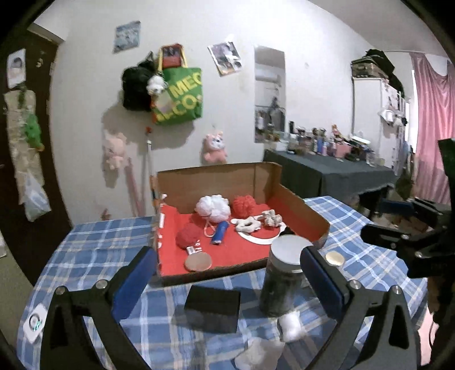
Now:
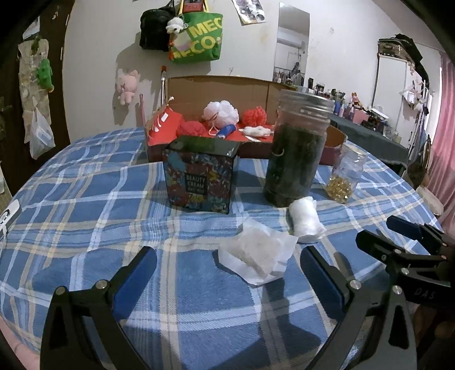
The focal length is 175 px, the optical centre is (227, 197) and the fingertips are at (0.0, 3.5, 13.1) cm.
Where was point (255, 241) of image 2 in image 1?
[257, 354]
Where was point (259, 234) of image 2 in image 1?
[259, 347]
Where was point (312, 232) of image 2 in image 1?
[295, 337]
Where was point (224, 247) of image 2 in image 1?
[238, 360]
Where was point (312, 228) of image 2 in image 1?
[296, 335]
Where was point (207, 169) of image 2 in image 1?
[220, 319]
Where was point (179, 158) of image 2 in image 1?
[198, 315]
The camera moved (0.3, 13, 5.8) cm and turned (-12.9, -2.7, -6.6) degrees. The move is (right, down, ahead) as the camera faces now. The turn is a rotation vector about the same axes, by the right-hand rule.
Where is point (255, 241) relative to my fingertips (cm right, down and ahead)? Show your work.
In image 1: (257, 354)
Lens distortion: too large to triangulate
Depth ≈ 13.9 cm
Right of the camera = (x − centre x) × depth / focal length = (255 − 227) × 13.9 / 175 = 2.2 cm
Down from the camera = (y − centre y) × depth / focal length = (241 − 197) × 13.9 / 175 = 3.5 cm
From the fingertips = (right, down, depth) − fingertips = (2.2, 3.5, 13.9) − (0.0, 3.5, 13.1) = (2.2, 0.0, 0.8) cm
Between the fingers? maybe
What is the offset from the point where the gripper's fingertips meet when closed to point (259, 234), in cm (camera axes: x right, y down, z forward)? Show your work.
In image 1: (259, 347)
Lens distortion: too large to triangulate
Depth ≈ 14.7 cm
Right of the camera = (x − centre x) × depth / focal length = (259 − 227) × 14.7 / 175 = 2.7 cm
Down from the camera = (y − centre y) × depth / focal length = (234 − 197) × 14.7 / 175 = 3.1 cm
From the fingertips = (right, down, depth) − fingertips = (2.7, 3.1, 14.7) − (0.0, 3.5, 13.1) = (2.7, -0.4, 1.6) cm
Between the fingers? no
